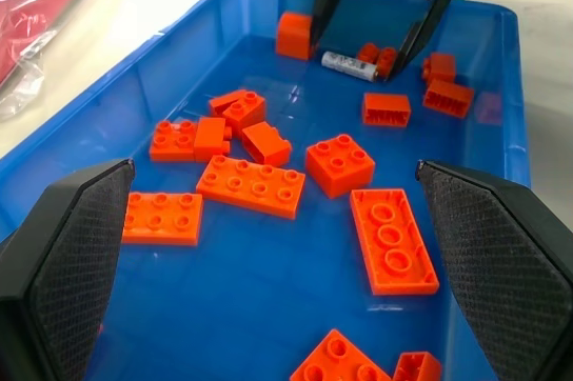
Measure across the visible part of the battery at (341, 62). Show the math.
Actual size ≈ 4.7 cm
Endpoints: (322, 57), (376, 74)
Apparent size = √((376 − 322)² + (74 − 57)²) = 57 px
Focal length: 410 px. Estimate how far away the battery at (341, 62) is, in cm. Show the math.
Distance = focal length × actual size / apparent size = 410 × 4.7 / 57 = 33.8 cm
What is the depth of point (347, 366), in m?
0.167
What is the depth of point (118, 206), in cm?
9.0
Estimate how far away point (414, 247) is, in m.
0.207
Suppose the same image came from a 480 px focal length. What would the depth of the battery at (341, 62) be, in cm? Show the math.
Distance = focal length × actual size / apparent size = 480 × 4.7 / 57 = 39.6 cm
